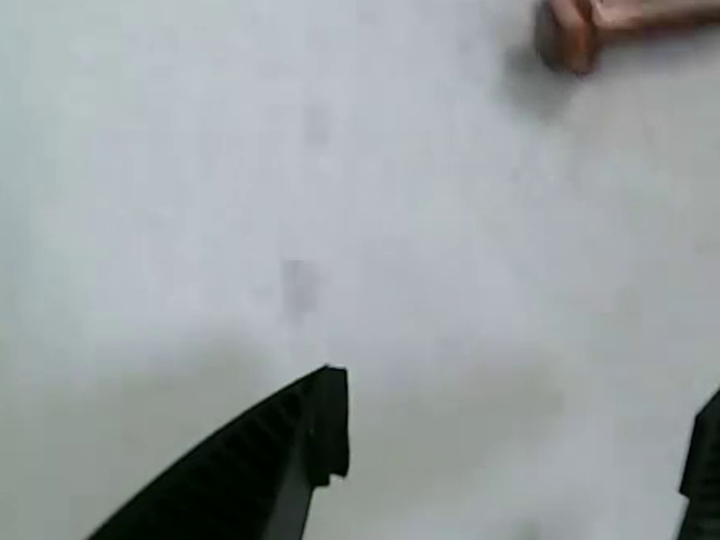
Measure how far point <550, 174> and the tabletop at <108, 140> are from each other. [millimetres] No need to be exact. approximately 98 millimeters
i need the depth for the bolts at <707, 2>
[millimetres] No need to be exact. approximately 158 millimeters
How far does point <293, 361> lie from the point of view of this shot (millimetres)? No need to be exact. approximately 152 millimeters
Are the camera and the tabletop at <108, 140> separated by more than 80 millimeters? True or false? true
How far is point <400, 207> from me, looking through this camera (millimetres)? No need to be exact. approximately 158 millimeters
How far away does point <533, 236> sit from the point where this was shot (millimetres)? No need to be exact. approximately 154 millimeters
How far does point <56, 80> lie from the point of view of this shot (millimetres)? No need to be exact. approximately 172 millimeters
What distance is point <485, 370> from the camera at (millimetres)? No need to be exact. approximately 149 millimeters
